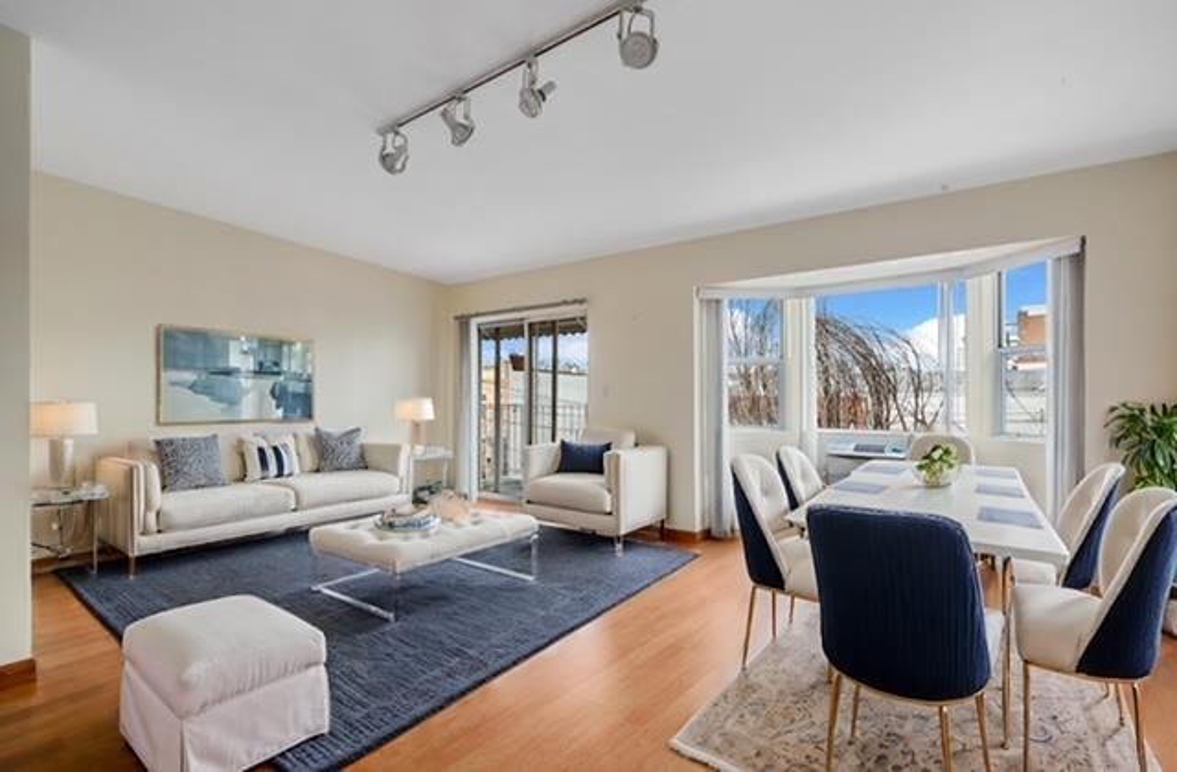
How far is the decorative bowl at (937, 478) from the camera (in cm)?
276.6
